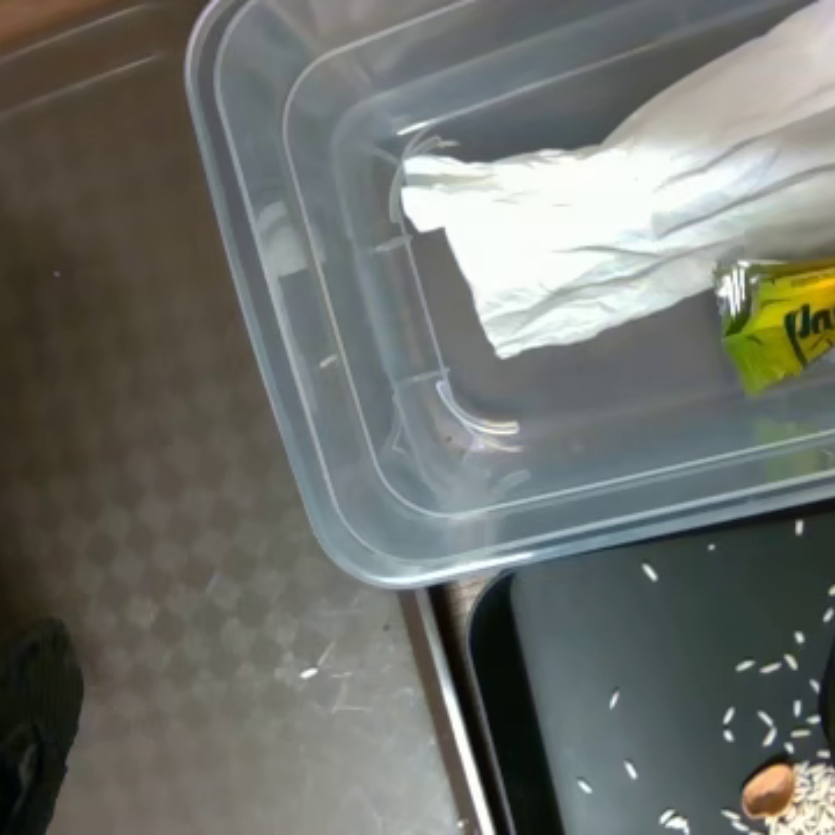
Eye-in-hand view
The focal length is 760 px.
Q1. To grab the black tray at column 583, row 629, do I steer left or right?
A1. Right, no doubt.

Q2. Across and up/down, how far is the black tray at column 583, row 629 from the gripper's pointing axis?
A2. Shift 4.9cm right and 10.6cm down.

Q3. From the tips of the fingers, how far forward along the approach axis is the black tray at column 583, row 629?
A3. 13.5cm from the fingertips.

